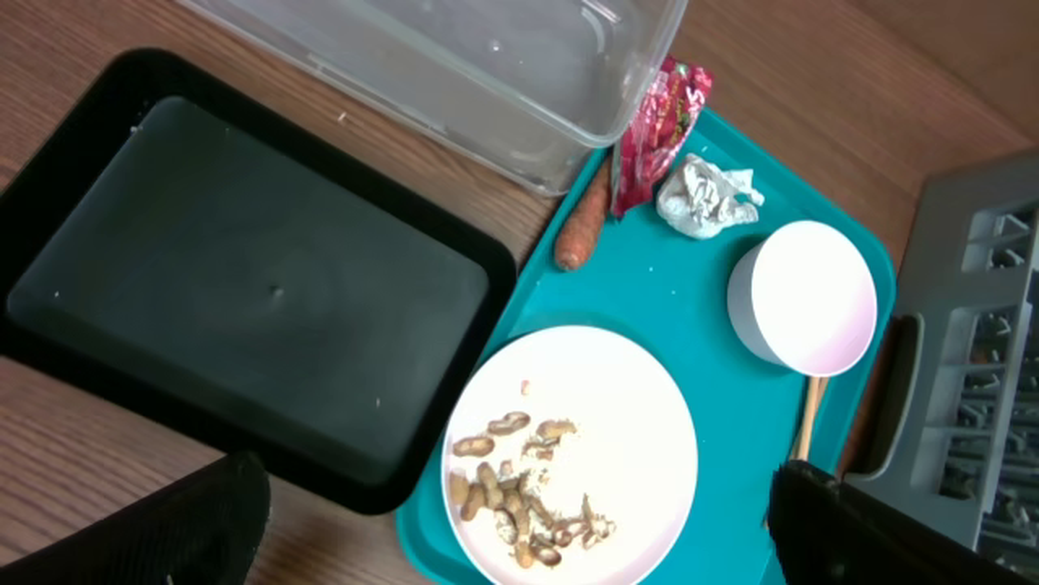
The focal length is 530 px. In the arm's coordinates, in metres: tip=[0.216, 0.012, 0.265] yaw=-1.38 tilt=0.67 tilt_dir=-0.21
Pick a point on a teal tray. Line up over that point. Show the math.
Teal tray: pixel (646, 290)
Spot straight below the gripper: (397, 402)
Error right in the picture ≈ 0.187 m
Error up in the picture ≈ 0.085 m
Picture right, in the arm's axes = (cos(yaw), sin(yaw)) = (cos(-1.38), sin(-1.38)) = (0.190, -0.982)
Picture up, in the arm's axes = (-sin(yaw), cos(yaw)) = (0.982, 0.190)
Move = error right × picture right + error up × picture up = 0.187 × (0.190, -0.982) + 0.085 × (0.982, 0.190) = (0.119, -0.167) m
New position = tip + move = (0.216, 0.012) + (0.119, -0.167) = (0.335, -0.155) m
Length of the move = √(0.119² + (-0.167)²) = 0.205 m
Lined up to begin with (within 0.02 m)? 0.205 ≥ 0.02, so no
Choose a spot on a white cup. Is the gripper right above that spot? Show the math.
White cup: pixel (802, 293)
Spot straight below the gripper: (397, 402)
Error right in the picture ≈ 0.323 m
Error up in the picture ≈ 0.087 m
Picture right, in the arm's axes = (cos(yaw), sin(yaw)) = (cos(-1.38), sin(-1.38)) = (0.190, -0.982)
Picture up, in the arm's axes = (-sin(yaw), cos(yaw)) = (0.982, 0.190)
Move = error right × picture right + error up × picture up = 0.323 × (0.190, -0.982) + 0.087 × (0.982, 0.190) = (0.147, -0.301) m
New position = tip + move = (0.216, 0.012) + (0.147, -0.301) = (0.363, -0.289) m
Length of the move = √(0.147² + (-0.301)²) = 0.335 m
Lined up (within 0.02 m)? 0.335 ≥ 0.02, so no
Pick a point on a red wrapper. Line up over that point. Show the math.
Red wrapper: pixel (646, 148)
Spot straight below the gripper: (397, 402)
Error right in the picture ≈ 0.175 m
Error up in the picture ≈ 0.190 m
Picture right, in the arm's axes = (cos(yaw), sin(yaw)) = (cos(-1.38), sin(-1.38)) = (0.190, -0.982)
Picture up, in the arm's axes = (-sin(yaw), cos(yaw)) = (0.982, 0.190)
Move = error right × picture right + error up × picture up = 0.175 × (0.190, -0.982) + 0.190 × (0.982, 0.190) = (0.220, -0.136) m
New position = tip + move = (0.216, 0.012) + (0.220, -0.136) = (0.436, -0.124) m
Length of the move = √(0.220² + (-0.136)²) = 0.259 m
Lined up to begin with (within 0.02 m)? 0.259 ≥ 0.02, so no
